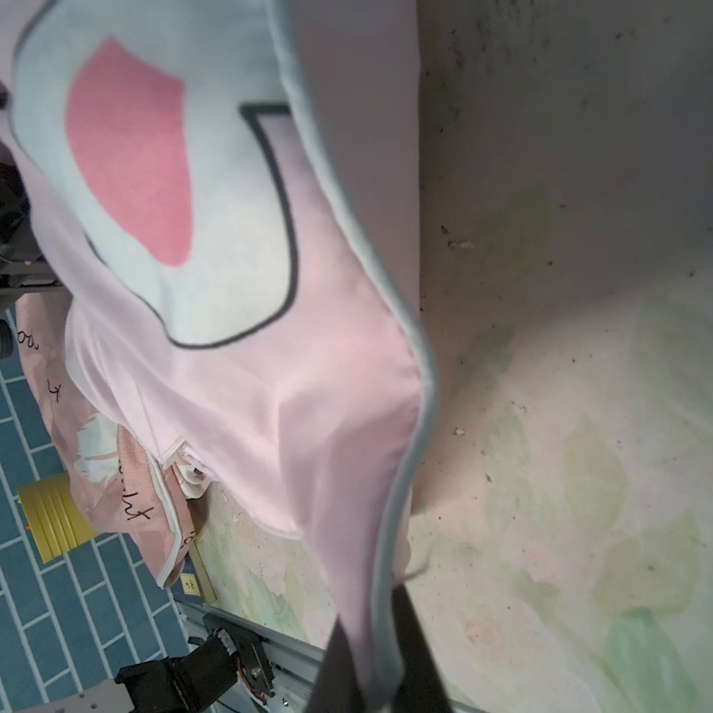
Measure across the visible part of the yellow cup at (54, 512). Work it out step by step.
Physical size ≈ 10.5 cm
Opposite edges: (39, 481), (72, 549)
Size in pixels = √((72 − 39)² + (549 − 481)²) = 76 px
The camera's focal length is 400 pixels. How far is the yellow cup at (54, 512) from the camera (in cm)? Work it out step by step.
Depth = focal length × physical size / size in pixels = 400 × 10.5 / 76 = 55.3 cm
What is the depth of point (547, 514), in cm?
16.8
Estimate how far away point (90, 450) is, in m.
0.429
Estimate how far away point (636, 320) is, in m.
0.129
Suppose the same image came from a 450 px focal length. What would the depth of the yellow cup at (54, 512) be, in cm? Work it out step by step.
Depth = focal length × physical size / size in pixels = 450 × 10.5 / 76 = 62.2 cm
